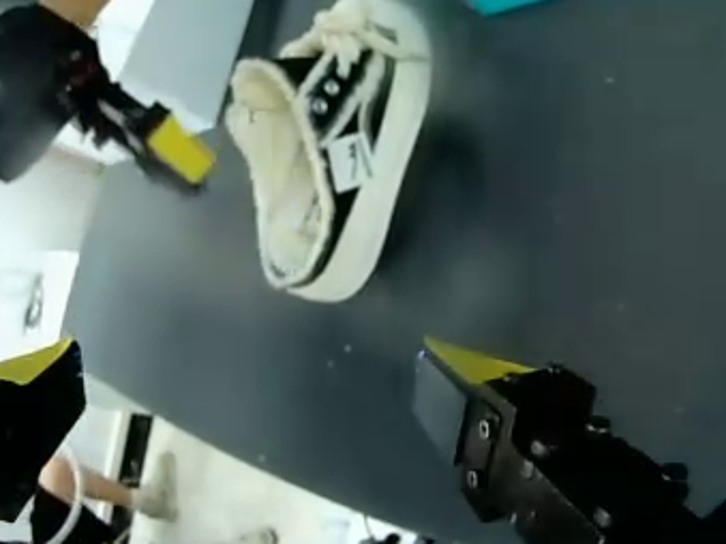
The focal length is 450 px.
<question>What's nearer the camera in this picture, the spot at pixel x=219, y=452 or the spot at pixel x=377, y=420?</question>
<answer>spot at pixel x=377, y=420</answer>
<question>am i right that the spot at pixel x=146, y=440 is further from camera than the spot at pixel x=33, y=225
Answer yes or no.</question>
<answer>Yes.</answer>
<question>How far is the spot at pixel x=172, y=512 to the spot at pixel x=356, y=358 in m?</question>
<answer>1.6</answer>
<question>Tell me how far it is between the spot at pixel x=219, y=452 and the spot at pixel x=146, y=440. Give it in m.</question>
<answer>0.5</answer>
<question>Compute the depth of the spot at pixel x=356, y=358 in camera coordinates. Give it in m.</question>
<answer>0.3</answer>
<question>What's the range from the camera to the spot at pixel x=172, y=512 in m?</question>
<answer>1.5</answer>
<question>The spot at pixel x=450, y=148 — depth in m?</question>
<answer>0.3</answer>
<question>Judging from the image, how far is the spot at pixel x=33, y=225 from the spot at pixel x=377, y=420 in m?</question>
<answer>1.5</answer>
